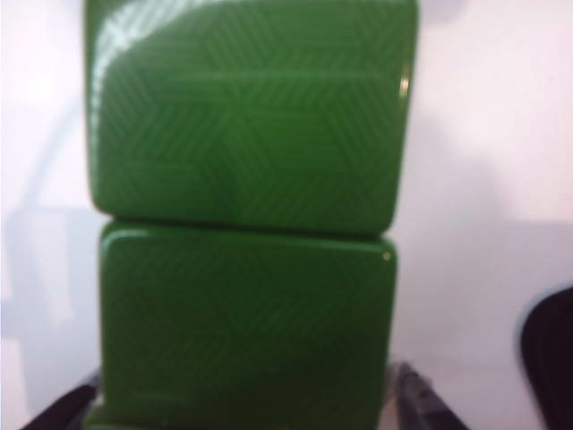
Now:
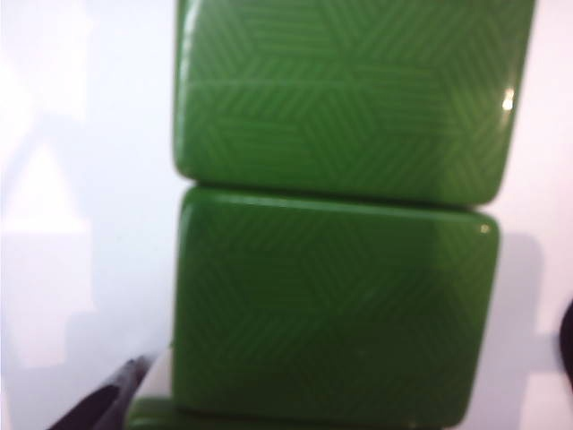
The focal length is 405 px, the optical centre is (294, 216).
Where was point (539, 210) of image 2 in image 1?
[493, 214]
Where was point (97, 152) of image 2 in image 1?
[74, 169]
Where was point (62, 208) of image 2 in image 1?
[47, 219]
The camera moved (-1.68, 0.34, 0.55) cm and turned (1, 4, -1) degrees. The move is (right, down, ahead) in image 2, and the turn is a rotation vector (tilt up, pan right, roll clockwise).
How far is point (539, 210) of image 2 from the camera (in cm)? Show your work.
In image 1: (493, 214)
Lens distortion: small
Without the rotation = (493, 214) rotated by (-1, -4, 1) degrees = (459, 224)
Disparity in x = 459 - 539 = -80 px
Pixels from centre = 459 - 294 = 165 px
Depth = (focal length * move right - pixels from centre * move ahead) / disparity = (405 * (-1.68) - 165 * 0.55) / (-80) = (-680.4 - 90.75) / (-80) = -771.15 / (-80) = 9.6 cm
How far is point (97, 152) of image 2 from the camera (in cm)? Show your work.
In image 1: (74, 169)
Lens distortion: small
Without the rotation = (74, 169) rotated by (-1, -4, 1) degrees = (37, 170)
Disparity in x = 37 - 97 = -60 px
Pixels from centre = 37 - 294 = -257 px
Depth = (focal length * move right - pixels from centre * move ahead) / disparity = (405 * (-1.68) - (-257) * 0.55) / (-60) = (-680.4 - (-141.35)) / (-60) = -539.05 / (-60) = 9.0 cm
